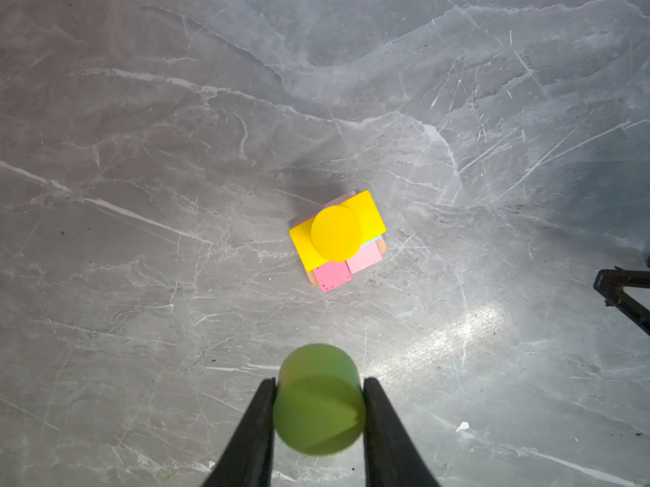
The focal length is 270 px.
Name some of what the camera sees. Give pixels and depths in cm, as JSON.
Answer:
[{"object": "yellow cylinder", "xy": [336, 232], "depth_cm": 15.5}, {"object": "yellow brick", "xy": [370, 213], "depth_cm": 18.4}, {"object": "lime-green cylinder", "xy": [317, 405], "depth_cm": 8.2}]

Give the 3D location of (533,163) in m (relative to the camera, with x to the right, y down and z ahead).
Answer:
(0.191, -0.069, 0.254)

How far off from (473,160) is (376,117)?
0.097 m

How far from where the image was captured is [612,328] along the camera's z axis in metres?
0.260

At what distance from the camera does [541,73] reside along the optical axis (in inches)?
9.86

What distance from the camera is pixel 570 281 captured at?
25.9cm

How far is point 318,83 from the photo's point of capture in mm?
254

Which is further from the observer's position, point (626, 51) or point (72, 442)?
point (72, 442)

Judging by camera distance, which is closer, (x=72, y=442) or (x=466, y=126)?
(x=466, y=126)

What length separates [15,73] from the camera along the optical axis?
0.257 metres

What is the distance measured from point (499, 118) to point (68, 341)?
18.22 inches

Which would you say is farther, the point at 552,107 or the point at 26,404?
the point at 26,404

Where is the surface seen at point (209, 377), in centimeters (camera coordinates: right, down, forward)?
(-11.5, 12.3, 26.8)

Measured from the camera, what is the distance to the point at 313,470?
10.69 inches

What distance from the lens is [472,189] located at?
256 millimetres

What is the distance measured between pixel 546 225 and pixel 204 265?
324mm

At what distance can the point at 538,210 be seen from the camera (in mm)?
256

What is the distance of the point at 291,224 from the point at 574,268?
26.6 cm
